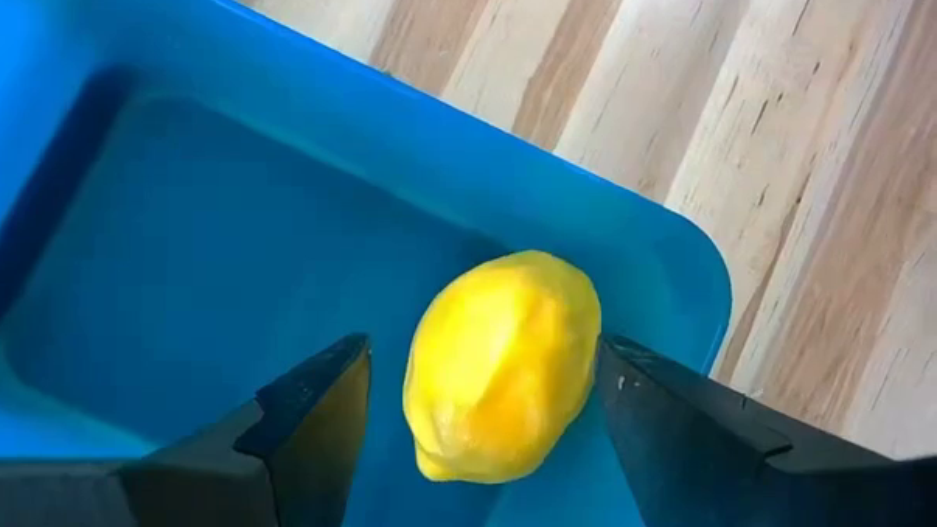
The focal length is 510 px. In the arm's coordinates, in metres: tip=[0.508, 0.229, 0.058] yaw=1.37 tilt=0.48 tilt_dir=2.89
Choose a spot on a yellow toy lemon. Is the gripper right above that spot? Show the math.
Yellow toy lemon: pixel (504, 366)
Spot straight below the gripper: (485, 358)
Gap right in the picture ≈ 0.005 m
Gap up in the picture ≈ -0.002 m
Picture right, in the arm's axes = (cos(yaw), sin(yaw)) = (cos(1.37), sin(1.37)) = (0.199, 0.980)
Picture up, in the arm's axes = (-sin(yaw), cos(yaw)) = (-0.980, 0.199)
Move = gap right · picture right + gap up · picture up = 0.005 · (0.199, 0.980) + (-0.002) · (-0.980, 0.199) = (0.003, 0.005) m
Target = tip + move = (0.508, 0.229) + (0.003, 0.005) = (0.511, 0.234) m
Length of the move = √(0.003² + 0.005²) = 0.006 m
Lined up (within 0.02 m)? 0.006 < 0.02, so yes
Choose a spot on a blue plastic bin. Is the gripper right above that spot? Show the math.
Blue plastic bin: pixel (128, 254)
Spot straight below the gripper: (485, 358)
Gap right in the picture ≈ -0.109 m
Gap up in the picture ≈ 0.031 m
Picture right, in the arm's axes = (cos(yaw), sin(yaw)) = (cos(1.37), sin(1.37)) = (0.199, 0.980)
Picture up, in the arm's axes = (-sin(yaw), cos(yaw)) = (-0.980, 0.199)
Move = gap right · picture right + gap up · picture up = -0.109 · (0.199, 0.980) + 0.031 · (-0.980, 0.199) = (-0.052, -0.101) m
Target = tip + move = (0.508, 0.229) + (-0.052, -0.101) = (0.456, 0.128) m
Length of the move = √((-0.052)² + (-0.101)²) = 0.114 m
Lined up (within 0.02 m)? 0.114 ≥ 0.02, so no
